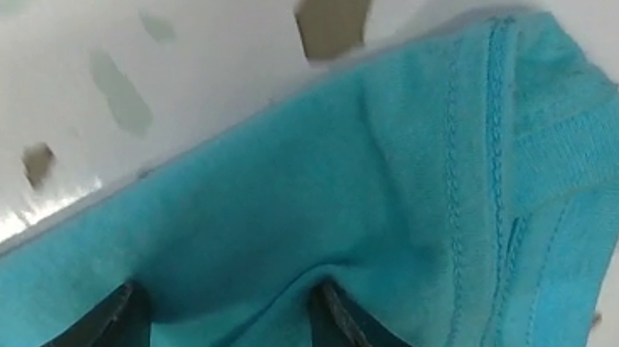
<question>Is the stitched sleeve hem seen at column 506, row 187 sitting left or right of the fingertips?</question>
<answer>Right</answer>
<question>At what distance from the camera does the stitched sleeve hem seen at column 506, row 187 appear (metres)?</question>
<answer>0.135 meters</answer>
